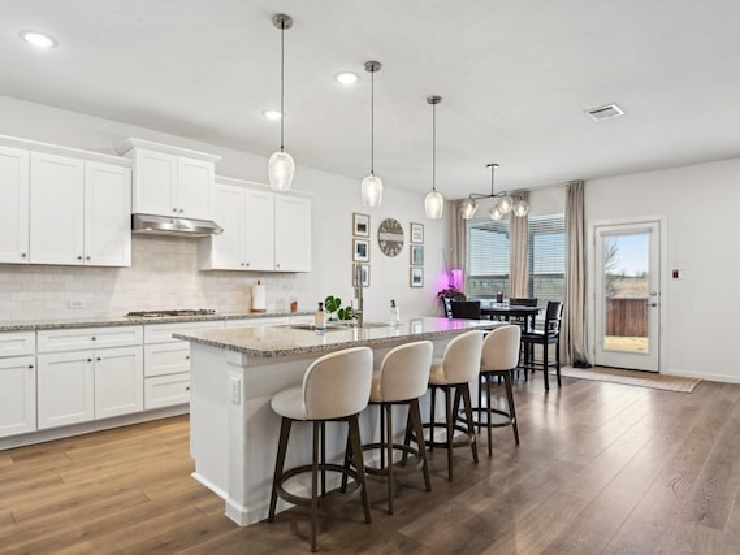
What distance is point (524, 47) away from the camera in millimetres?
3123

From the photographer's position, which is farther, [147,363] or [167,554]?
[147,363]

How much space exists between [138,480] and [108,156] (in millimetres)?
2750

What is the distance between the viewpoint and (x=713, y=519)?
2.55 meters

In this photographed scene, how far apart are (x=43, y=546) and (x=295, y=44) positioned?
310 cm

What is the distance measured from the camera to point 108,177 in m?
4.10

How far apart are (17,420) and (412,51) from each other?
12.6 feet

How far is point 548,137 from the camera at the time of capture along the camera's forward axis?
5010mm

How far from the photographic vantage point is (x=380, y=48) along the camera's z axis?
10.2 ft

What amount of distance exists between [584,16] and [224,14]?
81.9 inches

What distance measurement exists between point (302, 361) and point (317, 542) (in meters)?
0.92

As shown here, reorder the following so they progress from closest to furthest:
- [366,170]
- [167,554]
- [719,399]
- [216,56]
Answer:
[167,554] < [216,56] < [719,399] < [366,170]

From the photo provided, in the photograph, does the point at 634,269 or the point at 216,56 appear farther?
the point at 634,269

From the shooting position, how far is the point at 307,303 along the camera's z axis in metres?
6.18

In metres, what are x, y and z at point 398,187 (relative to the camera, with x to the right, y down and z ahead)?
(0.45, -1.42, 7.51)

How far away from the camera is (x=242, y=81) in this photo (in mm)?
3595

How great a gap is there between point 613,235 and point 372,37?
533cm

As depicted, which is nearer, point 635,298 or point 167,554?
point 167,554

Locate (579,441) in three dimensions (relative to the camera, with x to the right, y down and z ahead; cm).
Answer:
(161, 126, 371)

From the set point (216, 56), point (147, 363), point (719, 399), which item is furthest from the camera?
point (719, 399)

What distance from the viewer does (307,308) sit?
6.14m

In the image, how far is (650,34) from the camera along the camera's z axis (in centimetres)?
298

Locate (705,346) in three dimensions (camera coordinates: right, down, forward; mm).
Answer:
(4244, 873, 6149)
